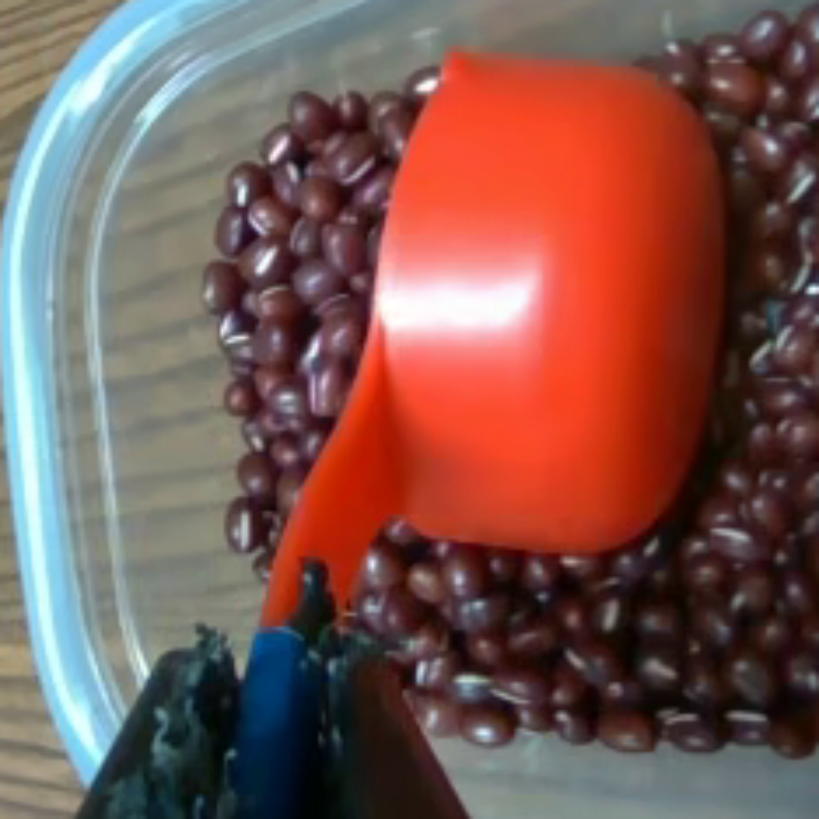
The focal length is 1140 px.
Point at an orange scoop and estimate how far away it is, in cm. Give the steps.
Location: (516, 432)
Endpoints: (373, 322), (700, 426)
Size in the image = sqrt((700 - 373)^2 + (426 - 322)^2) = 343 px
Actual size ≈ 4.3 cm
Depth = focal length * actual size / size in the image = 1140 * 4.3 / 343 = 14.3 cm
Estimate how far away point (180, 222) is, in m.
0.23
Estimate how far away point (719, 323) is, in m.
0.14
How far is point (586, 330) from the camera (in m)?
0.13
